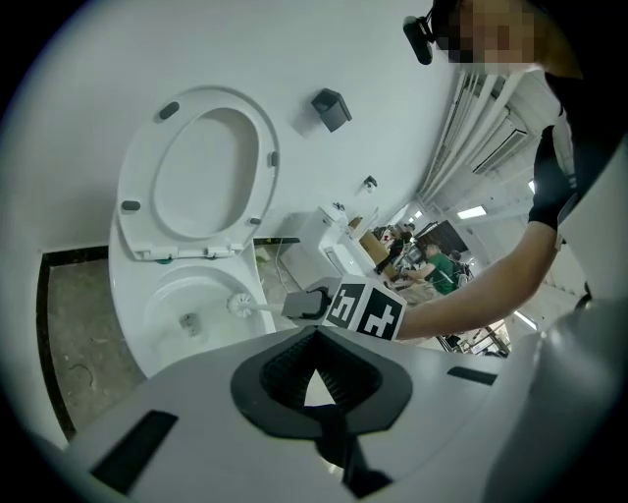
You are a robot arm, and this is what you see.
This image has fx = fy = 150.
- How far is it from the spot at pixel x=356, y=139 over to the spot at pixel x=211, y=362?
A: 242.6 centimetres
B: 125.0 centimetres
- B
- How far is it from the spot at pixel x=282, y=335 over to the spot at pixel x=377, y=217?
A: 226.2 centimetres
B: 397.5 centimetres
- A
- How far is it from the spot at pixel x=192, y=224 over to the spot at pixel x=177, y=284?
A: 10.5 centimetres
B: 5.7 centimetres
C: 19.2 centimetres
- C
